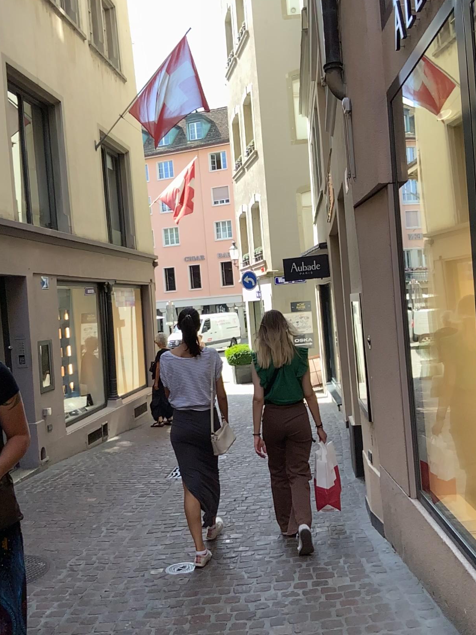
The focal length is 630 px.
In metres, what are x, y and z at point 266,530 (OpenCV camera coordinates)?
(0.21, 1.55, 4.60)

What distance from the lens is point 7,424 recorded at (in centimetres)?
233

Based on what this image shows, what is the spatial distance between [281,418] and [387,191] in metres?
1.69

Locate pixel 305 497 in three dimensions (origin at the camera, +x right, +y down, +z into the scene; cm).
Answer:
(44, 118, 411)

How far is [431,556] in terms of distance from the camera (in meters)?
2.98

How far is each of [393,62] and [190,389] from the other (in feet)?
7.54

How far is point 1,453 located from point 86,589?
196 centimetres

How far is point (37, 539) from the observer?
497 centimetres

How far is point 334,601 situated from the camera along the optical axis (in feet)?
10.5

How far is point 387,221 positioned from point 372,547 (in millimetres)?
2044

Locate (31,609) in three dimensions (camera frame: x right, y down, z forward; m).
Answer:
(-1.17, 1.65, 3.61)

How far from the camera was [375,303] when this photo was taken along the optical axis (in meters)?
3.64

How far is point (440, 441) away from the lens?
4.32 m

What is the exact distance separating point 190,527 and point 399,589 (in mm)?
1506

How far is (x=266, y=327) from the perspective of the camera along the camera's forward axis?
4173 mm

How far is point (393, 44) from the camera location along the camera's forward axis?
3.02 metres

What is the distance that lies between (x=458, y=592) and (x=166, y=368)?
2234mm

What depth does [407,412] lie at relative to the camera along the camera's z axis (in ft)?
11.7
